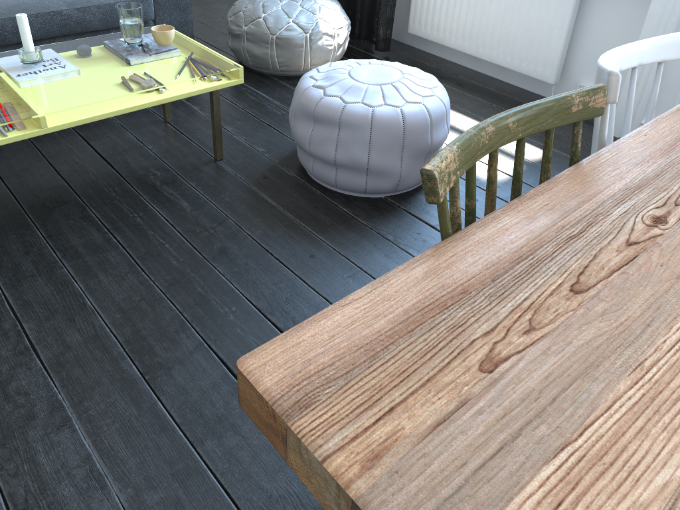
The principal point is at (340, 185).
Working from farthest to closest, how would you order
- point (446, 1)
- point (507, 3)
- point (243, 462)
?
1. point (446, 1)
2. point (507, 3)
3. point (243, 462)

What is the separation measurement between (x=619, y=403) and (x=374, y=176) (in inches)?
60.2

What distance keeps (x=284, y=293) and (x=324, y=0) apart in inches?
77.1

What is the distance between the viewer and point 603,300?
2.26 feet

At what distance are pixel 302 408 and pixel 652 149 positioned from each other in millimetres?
805

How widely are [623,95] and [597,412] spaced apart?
2.38 m

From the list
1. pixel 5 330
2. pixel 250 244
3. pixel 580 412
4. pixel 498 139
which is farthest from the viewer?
pixel 250 244

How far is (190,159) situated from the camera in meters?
2.33

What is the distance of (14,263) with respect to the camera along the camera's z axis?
5.76ft

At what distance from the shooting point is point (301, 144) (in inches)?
84.4

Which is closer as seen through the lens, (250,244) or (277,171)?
(250,244)

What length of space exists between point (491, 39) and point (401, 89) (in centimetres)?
124

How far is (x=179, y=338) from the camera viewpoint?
1.54 metres

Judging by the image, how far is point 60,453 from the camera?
4.10ft

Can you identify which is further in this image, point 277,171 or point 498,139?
point 277,171

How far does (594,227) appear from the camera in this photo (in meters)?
0.81

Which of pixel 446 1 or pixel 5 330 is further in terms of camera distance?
pixel 446 1

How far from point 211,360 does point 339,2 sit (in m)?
2.32

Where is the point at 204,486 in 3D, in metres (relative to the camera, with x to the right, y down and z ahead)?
(-0.28, 0.62, 1.21)

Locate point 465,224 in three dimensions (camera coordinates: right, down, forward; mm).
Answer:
(195, 60, 905)

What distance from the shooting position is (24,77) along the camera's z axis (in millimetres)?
10319

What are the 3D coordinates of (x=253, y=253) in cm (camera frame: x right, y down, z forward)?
(-28, 22, 186)

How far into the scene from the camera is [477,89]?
122 inches
